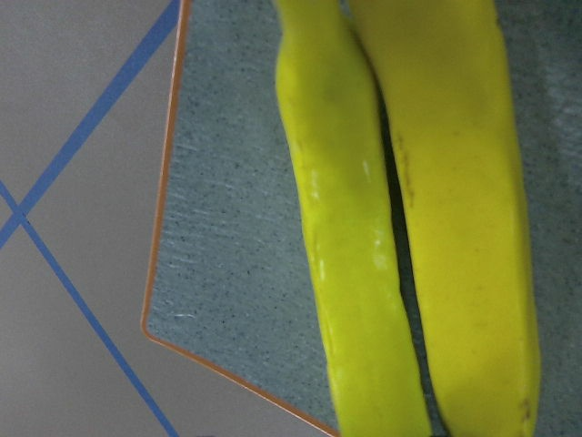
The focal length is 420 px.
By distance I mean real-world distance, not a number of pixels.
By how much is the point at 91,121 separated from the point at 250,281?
0.162 metres

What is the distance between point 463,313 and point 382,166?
5.6cm

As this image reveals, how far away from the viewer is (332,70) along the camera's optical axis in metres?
0.129

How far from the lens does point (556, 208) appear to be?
14.4cm

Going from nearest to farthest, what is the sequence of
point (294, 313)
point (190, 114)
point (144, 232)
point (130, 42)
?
point (190, 114) < point (294, 313) < point (130, 42) < point (144, 232)

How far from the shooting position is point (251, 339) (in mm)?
193

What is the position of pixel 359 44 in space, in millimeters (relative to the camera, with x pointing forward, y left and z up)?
(128, -21, 53)

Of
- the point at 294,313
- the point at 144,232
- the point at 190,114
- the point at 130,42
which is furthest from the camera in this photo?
the point at 144,232

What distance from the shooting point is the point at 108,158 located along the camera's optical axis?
0.272m

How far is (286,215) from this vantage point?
0.181 metres

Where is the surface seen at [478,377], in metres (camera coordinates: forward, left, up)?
(0.142, -0.063, -0.053)

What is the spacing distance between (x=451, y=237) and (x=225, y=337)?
4.44 inches

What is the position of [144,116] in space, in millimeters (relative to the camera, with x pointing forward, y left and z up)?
(249, 87, 62)

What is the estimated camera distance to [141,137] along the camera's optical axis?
25.5 centimetres

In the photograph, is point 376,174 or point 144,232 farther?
point 144,232

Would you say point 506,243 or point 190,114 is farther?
point 190,114

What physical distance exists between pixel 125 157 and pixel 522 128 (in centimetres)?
22.1

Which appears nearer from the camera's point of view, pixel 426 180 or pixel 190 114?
pixel 426 180

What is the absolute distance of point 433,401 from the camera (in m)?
0.162

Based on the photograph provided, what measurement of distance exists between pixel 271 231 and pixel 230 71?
0.222ft

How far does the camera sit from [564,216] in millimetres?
144

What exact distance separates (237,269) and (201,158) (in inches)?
2.02

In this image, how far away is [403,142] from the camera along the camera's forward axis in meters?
0.132
